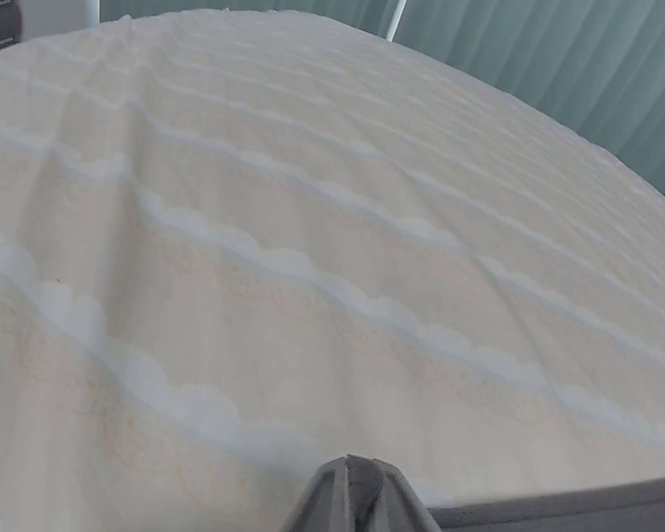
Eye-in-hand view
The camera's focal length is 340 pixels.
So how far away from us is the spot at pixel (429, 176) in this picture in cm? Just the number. 27.1
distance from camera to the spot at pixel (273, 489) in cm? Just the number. 9.1
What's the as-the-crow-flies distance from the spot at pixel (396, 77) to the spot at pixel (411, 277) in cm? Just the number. 48.2
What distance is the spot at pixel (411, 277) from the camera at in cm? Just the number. 17.5
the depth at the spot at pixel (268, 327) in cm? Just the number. 13.2
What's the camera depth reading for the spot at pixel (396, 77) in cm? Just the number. 52.4
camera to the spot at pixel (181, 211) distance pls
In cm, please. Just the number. 16.6
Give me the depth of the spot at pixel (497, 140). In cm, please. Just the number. 43.1
